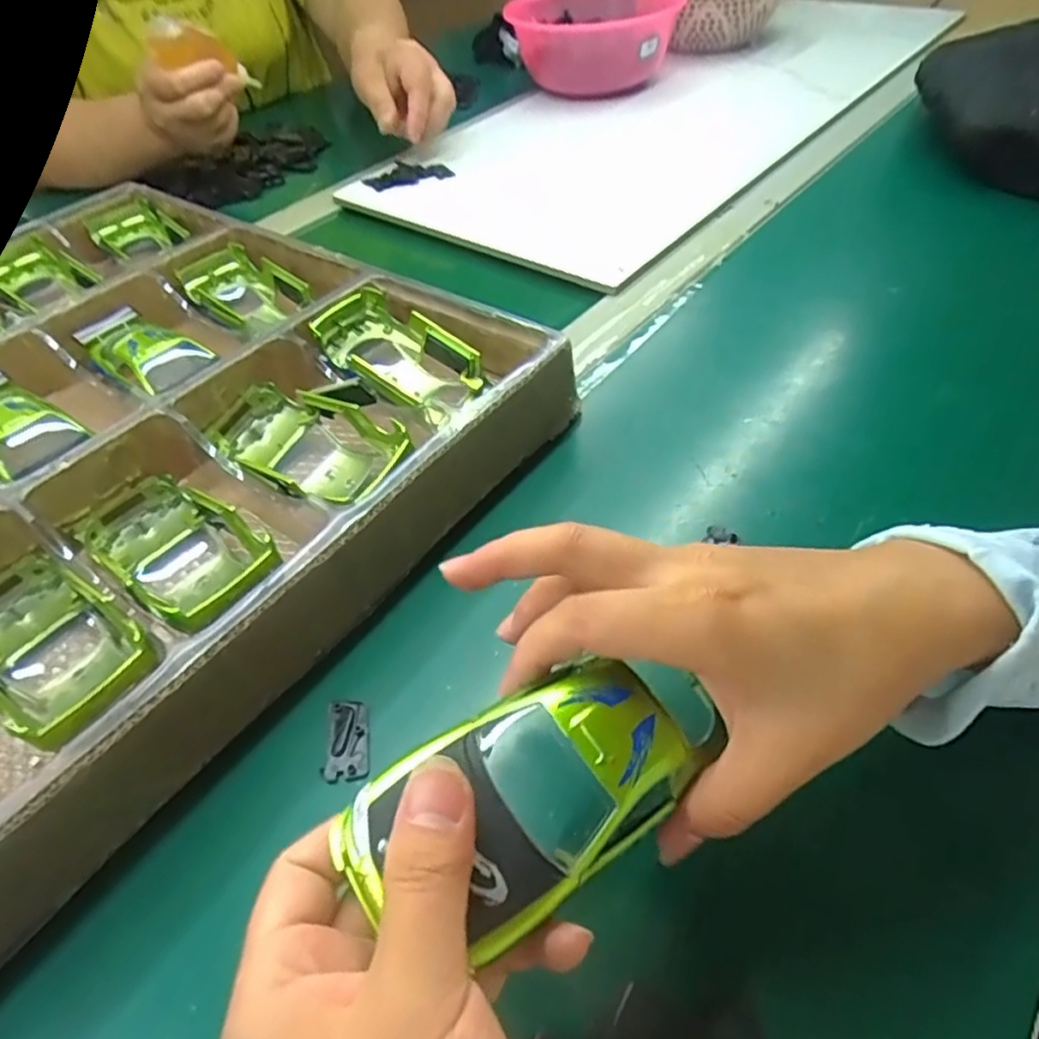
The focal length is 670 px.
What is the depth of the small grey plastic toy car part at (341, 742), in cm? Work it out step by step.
Edge pixels: (345, 700), (345, 782)
Real span ≈ 3.3 cm
Span in the image = 782 − 700 = 82 px
Distance from the camera = focal length × real span / span in the image = 670 × 3.3 / 82 = 27.0 cm
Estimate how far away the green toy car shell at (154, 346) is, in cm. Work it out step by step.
Edge pixels: (73, 335), (217, 359)
Real span ≈ 9.4 cm
Span in the image = √((217 − 73)² + (359 − 335)²) = 146 px
Distance from the camera = focal length × real span / span in the image = 670 × 9.4 / 146 = 43.1 cm
